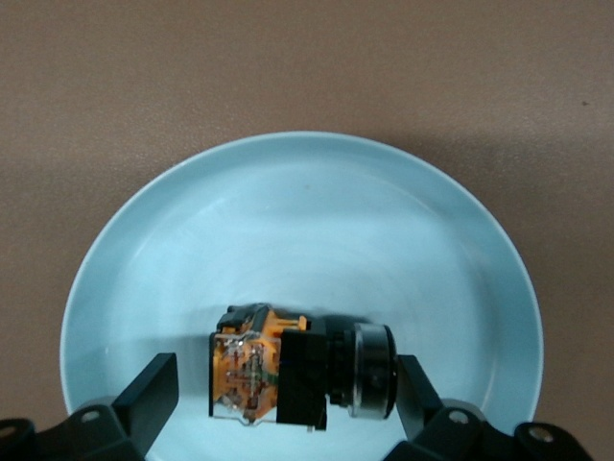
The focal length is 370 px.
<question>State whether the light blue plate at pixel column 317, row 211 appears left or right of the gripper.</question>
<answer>Right</answer>
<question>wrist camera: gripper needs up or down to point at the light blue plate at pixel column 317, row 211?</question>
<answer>Up</answer>
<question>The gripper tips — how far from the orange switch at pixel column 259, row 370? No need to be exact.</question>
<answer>~4 cm</answer>
